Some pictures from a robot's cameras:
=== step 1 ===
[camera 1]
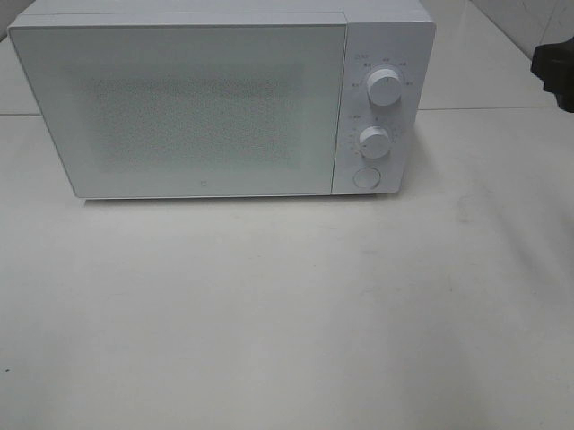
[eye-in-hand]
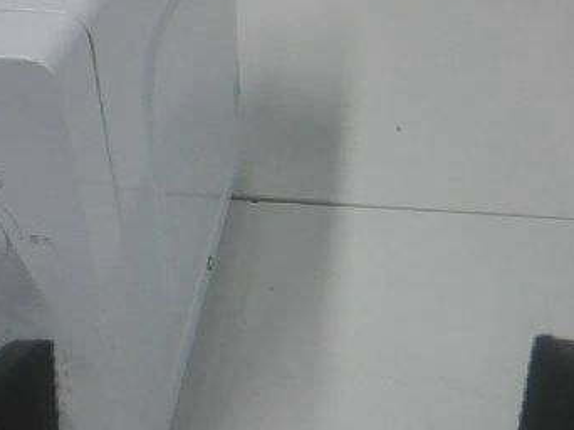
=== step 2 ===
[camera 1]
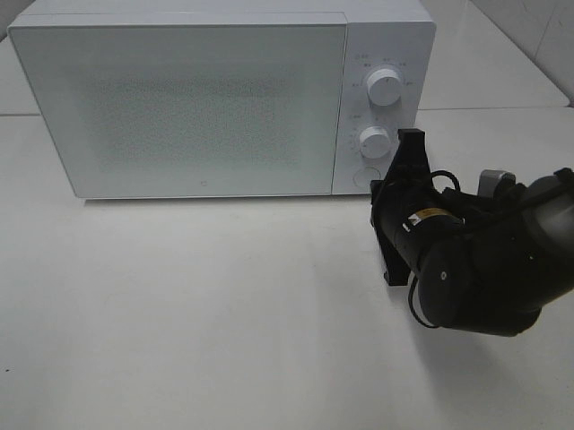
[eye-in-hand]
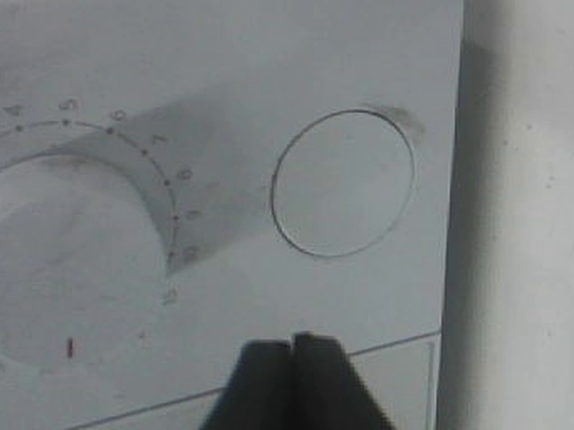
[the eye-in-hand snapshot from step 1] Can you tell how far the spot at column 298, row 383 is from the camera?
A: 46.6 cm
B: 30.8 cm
A
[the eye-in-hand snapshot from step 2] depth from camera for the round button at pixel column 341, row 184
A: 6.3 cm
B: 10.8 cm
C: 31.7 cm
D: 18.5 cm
D
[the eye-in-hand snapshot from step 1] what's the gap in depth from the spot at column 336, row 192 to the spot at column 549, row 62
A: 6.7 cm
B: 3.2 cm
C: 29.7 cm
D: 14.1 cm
D
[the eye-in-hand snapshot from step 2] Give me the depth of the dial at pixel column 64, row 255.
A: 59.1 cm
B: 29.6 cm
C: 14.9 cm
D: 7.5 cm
C
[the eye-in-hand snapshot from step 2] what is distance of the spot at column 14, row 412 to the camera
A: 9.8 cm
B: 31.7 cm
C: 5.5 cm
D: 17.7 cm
D
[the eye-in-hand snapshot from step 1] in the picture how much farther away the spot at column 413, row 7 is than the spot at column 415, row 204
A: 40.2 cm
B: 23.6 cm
B
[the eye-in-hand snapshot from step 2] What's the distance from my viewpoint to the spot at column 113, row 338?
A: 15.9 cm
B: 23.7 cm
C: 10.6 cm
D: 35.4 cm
A
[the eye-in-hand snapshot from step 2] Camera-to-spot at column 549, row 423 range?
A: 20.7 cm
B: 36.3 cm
A
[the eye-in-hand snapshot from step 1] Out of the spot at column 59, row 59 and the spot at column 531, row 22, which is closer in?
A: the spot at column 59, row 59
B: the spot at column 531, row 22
A
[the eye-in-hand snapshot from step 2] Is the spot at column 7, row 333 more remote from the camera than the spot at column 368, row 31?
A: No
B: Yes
A
